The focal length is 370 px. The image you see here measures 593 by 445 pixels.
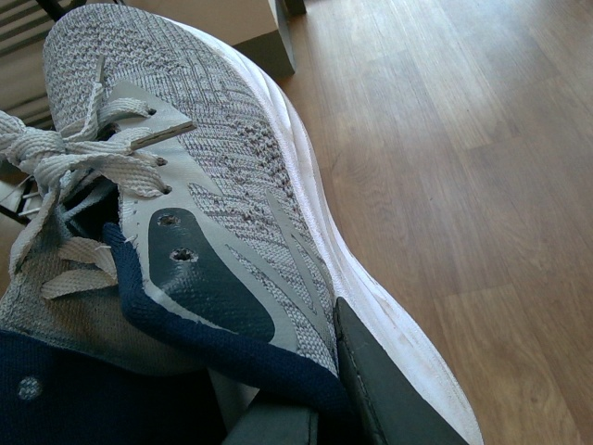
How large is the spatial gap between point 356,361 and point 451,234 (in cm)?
57.5

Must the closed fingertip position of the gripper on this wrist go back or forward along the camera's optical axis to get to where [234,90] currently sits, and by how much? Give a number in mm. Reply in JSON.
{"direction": "forward", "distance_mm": 38}

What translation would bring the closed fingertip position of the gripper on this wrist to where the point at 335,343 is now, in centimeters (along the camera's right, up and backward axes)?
(0.0, -0.2, 2.4)

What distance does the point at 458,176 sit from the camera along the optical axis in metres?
0.64

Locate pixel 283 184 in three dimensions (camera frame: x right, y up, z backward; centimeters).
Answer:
(-0.4, 1.4, -12.0)

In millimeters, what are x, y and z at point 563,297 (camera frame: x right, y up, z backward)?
(371, -98, -508)

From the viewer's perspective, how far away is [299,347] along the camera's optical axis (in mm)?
69

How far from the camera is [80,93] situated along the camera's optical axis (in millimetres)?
135

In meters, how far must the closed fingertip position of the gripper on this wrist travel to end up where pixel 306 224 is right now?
0.03

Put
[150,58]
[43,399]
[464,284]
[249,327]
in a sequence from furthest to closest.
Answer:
[464,284]
[150,58]
[43,399]
[249,327]

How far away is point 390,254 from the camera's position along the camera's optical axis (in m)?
0.61

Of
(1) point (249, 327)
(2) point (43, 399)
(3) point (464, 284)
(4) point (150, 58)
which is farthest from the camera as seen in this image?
(3) point (464, 284)

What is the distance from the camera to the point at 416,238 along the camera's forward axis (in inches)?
23.85

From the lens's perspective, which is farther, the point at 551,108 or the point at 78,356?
the point at 551,108

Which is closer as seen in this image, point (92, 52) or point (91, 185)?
point (91, 185)

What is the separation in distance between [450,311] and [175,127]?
0.52 metres

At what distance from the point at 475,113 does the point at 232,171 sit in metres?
0.72

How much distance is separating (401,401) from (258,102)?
0.12 meters

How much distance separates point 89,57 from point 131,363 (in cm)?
11.6

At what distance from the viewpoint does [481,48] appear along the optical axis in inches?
30.62

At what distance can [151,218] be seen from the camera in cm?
8.2

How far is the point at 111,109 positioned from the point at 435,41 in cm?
88.2

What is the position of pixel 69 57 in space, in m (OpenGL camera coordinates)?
(-0.090, 0.066, -0.144)

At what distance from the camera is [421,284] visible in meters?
0.57

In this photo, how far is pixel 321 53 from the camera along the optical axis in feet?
2.95

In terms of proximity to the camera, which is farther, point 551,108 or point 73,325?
point 551,108

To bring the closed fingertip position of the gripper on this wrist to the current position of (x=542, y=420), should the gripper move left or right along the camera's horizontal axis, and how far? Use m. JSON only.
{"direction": "right", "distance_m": 0.294}
